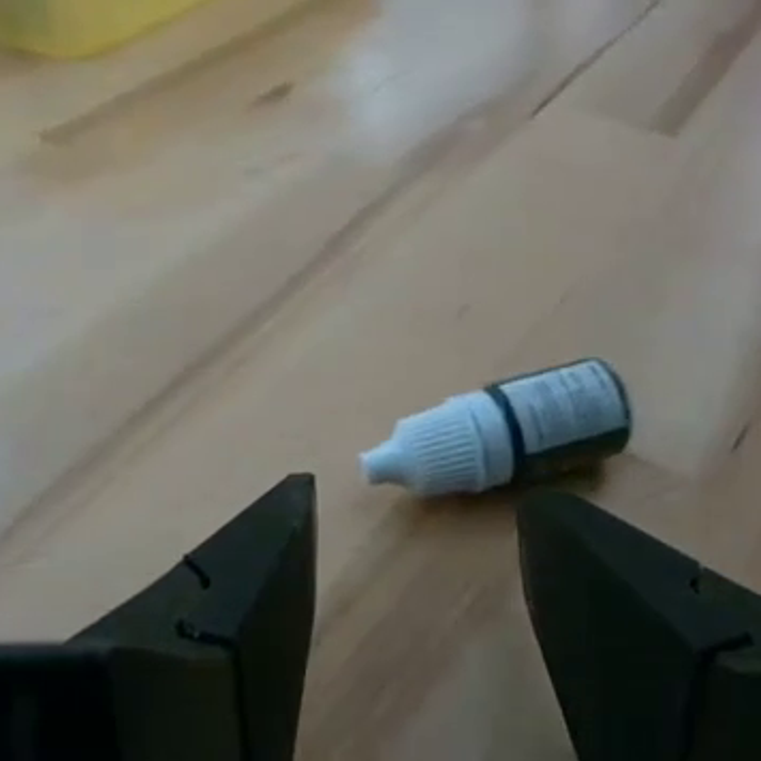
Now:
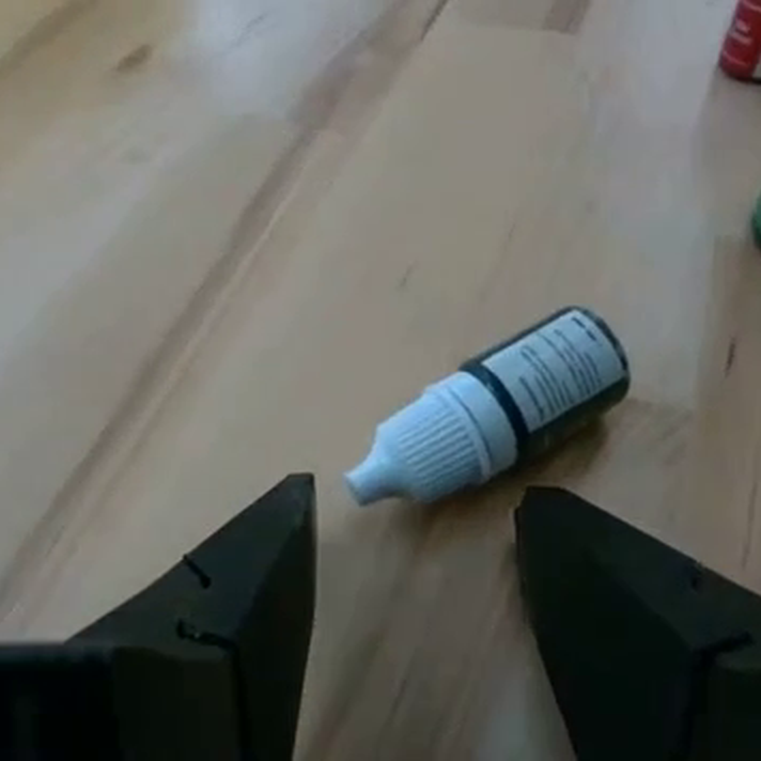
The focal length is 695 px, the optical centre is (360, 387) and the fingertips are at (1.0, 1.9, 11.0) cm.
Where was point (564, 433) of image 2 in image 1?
[562, 466]
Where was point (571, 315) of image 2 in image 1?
[590, 364]
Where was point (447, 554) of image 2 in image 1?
[434, 545]
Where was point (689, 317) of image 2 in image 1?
[709, 399]
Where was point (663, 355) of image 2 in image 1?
[674, 427]
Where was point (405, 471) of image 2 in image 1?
[412, 462]
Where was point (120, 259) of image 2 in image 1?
[216, 255]
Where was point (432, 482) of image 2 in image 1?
[432, 478]
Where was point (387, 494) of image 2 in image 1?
[393, 480]
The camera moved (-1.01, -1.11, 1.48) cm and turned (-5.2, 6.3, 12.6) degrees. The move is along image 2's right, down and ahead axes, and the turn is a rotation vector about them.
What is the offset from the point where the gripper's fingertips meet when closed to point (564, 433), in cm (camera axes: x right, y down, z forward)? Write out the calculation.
Match in image 1: (562, 466)
Lens distortion: small
Corrected for the turn = (562, 466) rotated by (5.2, -6.3, -12.6) degrees = (486, 366)
Disparity in x = 486 - 564 = -78 px
Pixels from centre = 486 - 360 = 126 px
Depth = (focal length · move right - pixels from centre · move ahead) / disparity = (695 · (-1.01) - 126 · 1.48) / (-78) = (-701.95 - 186.48) / (-78) = -888.43 / (-78) = 11.4 cm
Right of the camera = (x - centre x) · depth / focal length = (564 - 360) · 11.4 / 695 = 3.3 cm
Down from the camera = (y - centre y) · depth / focal length = (433 - 387) · 11.4 / 695 = 0.8 cm
Offset = (right, down, depth) - fingertips = (3.3, 0.8, 11.4) - (1.0, 1.9, 11.0) = (2.3, -1.1, 0.4) cm
Is that point where the fingertips would close? maybe
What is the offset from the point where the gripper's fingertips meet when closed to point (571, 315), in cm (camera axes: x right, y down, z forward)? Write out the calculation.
Match in image 1: (590, 364)
Lens distortion: small
Corrected for the turn = (590, 364) rotated by (5.2, -6.3, -12.6) degrees = (493, 262)
Disparity in x = 493 - 571 = -78 px
Pixels from centre = 493 - 360 = 133 px
Depth = (focal length · move right - pixels from centre · move ahead) / disparity = (695 · (-1.01) - 133 · 1.48) / (-78) = (-701.95 - 196.84) / (-78) = -898.79 / (-78) = 11.5 cm
Right of the camera = (x - centre x) · depth / focal length = (571 - 360) · 11.5 / 695 = 3.5 cm
Down from the camera = (y - centre y) · depth / focal length = (315 - 387) · 11.5 / 695 = -1.2 cm
Offset = (right, down, depth) - fingertips = (3.5, -1.2, 11.5) - (1.0, 1.9, 11.0) = (2.5, -3.1, 0.5) cm
Is that point where the fingertips would close? no
